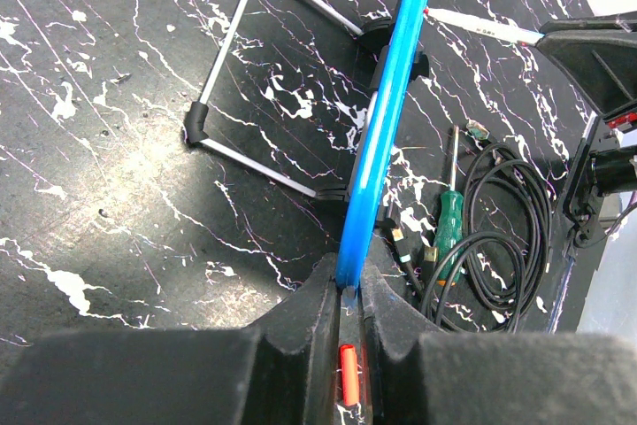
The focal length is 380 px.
**Question:** Would the green-handled screwdriver located at x=448, y=236 mostly fit inside a crop of the image's left half?
**Answer:** No.

**Question:** Scanning the gripper left-to-right across the camera view, does it line up with the green-handled screwdriver located at x=448, y=236 before or after crossing where it is now?
**Answer:** After.

